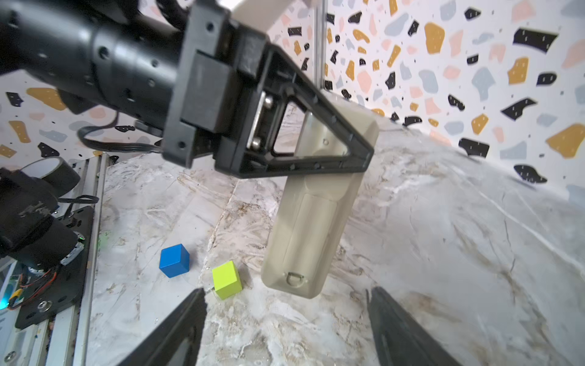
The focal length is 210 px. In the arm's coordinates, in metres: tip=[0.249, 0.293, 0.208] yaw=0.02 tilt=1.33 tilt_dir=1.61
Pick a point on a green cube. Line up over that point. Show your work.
Green cube: pixel (226, 281)
Where the gripper would land: below the image
Gap right in the image ≈ -0.089 m
Gap up in the image ≈ 0.086 m
Image right, in the arm's axes = (cos(yaw), sin(yaw)) = (cos(0.02), sin(0.02)) = (1.000, 0.020)
Image up, in the arm's axes = (-sin(yaw), cos(yaw)) = (-0.020, 1.000)
Move = gap right × image right + gap up × image up = -0.089 × (1.000, 0.020) + 0.086 × (-0.020, 1.000) = (-0.091, 0.084) m
Goal = tip + move = (0.249, 0.293) + (-0.091, 0.084) = (0.158, 0.377) m
Distance to move = √((-0.091)² + 0.084²) = 0.124 m
Lined up before moving (within 0.02 m)? 0.124 ≥ 0.02, so no
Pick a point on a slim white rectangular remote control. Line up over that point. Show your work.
Slim white rectangular remote control: pixel (310, 227)
Where the gripper would land: below the image
Gap right in the image ≈ 0.015 m
Gap up in the image ≈ 0.047 m
Image right, in the arm's axes = (cos(yaw), sin(yaw)) = (cos(0.02), sin(0.02)) = (1.000, 0.020)
Image up, in the arm's axes = (-sin(yaw), cos(yaw)) = (-0.020, 1.000)
Move = gap right × image right + gap up × image up = 0.015 × (1.000, 0.020) + 0.047 × (-0.020, 1.000) = (0.014, 0.047) m
Goal = tip + move = (0.249, 0.293) + (0.014, 0.047) = (0.263, 0.340) m
Distance to move = √(0.014² + 0.047²) = 0.049 m
Lined up before moving (within 0.02 m)? 0.049 ≥ 0.02, so no
